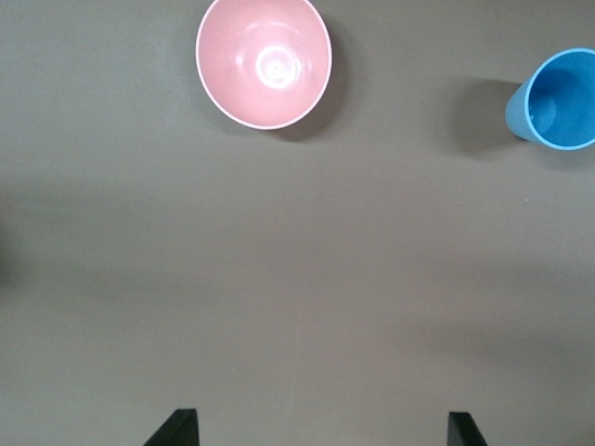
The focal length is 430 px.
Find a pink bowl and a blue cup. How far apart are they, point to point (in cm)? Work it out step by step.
Pink bowl: pixel (262, 50), depth: about 45.4 cm
Blue cup: pixel (564, 109), depth: about 44.4 cm
Offset across the image: about 32.6 cm
Depth offset = 45.4 - 44.4 = 1.0 cm
Total distance = sqrt(offset across the image^2 + depth offset^2) = sqrt(32.6^2 + 1.0^2) = 32.6 cm
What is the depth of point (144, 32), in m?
0.467
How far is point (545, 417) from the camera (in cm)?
55.8
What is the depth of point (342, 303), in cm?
53.3
